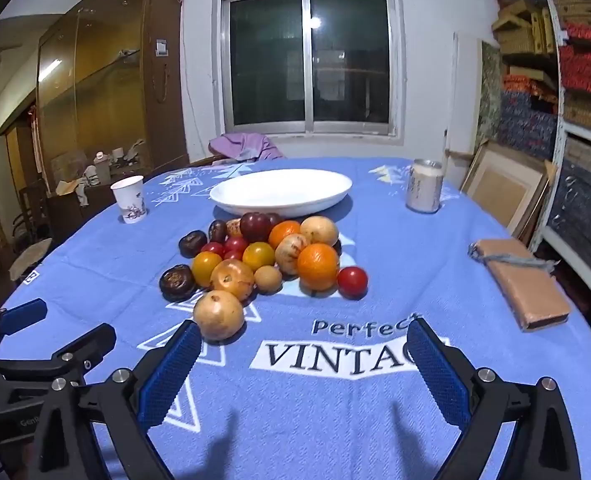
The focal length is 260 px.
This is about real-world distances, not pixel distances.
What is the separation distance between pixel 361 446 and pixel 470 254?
291 mm

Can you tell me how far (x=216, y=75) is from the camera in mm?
1348

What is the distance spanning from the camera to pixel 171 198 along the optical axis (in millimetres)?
564

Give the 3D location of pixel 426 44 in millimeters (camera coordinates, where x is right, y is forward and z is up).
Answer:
(764, 1059, 1190)

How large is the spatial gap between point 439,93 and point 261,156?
1.15 m

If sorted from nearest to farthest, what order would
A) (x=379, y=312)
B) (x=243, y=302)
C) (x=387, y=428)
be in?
(x=387, y=428), (x=379, y=312), (x=243, y=302)

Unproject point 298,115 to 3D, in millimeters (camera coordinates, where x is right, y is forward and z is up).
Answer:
(13, 1547, 813)

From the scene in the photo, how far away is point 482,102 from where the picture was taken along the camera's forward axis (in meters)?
1.13

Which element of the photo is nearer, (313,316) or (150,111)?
(313,316)

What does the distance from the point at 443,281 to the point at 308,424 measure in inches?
8.40

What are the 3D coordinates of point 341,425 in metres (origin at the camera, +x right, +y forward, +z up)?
(0.029, 0.134, -0.121)

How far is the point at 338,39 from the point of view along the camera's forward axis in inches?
48.92

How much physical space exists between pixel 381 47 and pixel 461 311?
5.549ft

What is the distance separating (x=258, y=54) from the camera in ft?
4.46

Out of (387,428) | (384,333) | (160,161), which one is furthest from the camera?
(160,161)

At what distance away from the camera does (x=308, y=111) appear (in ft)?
4.87

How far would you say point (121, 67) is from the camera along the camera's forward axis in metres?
0.95

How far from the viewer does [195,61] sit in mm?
1253

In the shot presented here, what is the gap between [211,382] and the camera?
165 mm

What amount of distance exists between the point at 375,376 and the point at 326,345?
0.05 meters

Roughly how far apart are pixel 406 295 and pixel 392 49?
1.66 m

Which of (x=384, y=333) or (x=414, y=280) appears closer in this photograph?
(x=384, y=333)

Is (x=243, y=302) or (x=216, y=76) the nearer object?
(x=243, y=302)
